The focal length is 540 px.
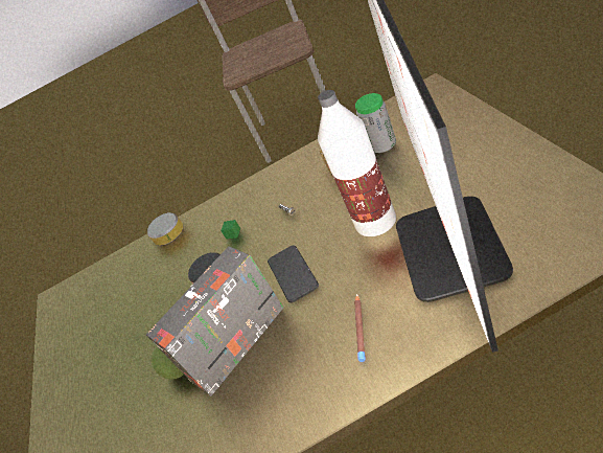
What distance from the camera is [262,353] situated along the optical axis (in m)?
0.983

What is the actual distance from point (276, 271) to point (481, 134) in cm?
54.2

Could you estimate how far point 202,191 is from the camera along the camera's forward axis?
2758 millimetres

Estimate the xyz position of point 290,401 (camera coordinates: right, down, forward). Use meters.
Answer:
(-0.019, 0.288, 0.892)

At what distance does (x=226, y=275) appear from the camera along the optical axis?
3.040ft

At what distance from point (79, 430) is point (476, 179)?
90.7 centimetres

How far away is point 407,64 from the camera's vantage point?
0.571m

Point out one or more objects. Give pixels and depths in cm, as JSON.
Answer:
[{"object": "can", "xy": [165, 229], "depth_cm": 131.1}, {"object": "monitor", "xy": [425, 224], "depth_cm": 104.4}, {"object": "bottle", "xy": [354, 167], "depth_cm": 97.1}, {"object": "marker", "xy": [360, 330], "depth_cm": 92.6}]

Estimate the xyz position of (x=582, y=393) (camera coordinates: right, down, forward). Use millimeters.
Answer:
(733, 436, 1408)

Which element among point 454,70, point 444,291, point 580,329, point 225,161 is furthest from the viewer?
point 225,161

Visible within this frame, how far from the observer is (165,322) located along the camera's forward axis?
900mm

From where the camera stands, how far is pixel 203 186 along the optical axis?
2789 mm

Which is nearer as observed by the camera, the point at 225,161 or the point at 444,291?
the point at 444,291

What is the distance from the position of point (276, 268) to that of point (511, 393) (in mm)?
811

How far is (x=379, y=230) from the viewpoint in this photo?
1.077 m

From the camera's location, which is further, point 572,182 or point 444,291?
point 572,182

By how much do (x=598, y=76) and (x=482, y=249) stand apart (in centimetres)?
174.1

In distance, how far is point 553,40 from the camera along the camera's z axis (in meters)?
2.566
